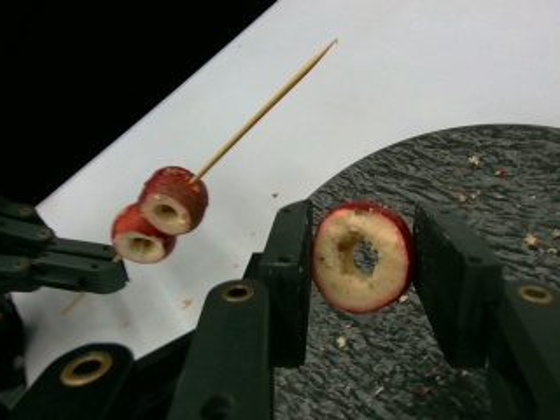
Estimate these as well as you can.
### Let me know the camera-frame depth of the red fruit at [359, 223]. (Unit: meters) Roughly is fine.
roughly 0.08m

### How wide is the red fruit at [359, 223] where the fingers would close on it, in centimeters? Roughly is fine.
roughly 2cm

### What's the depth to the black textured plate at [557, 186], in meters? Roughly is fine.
roughly 0.17m

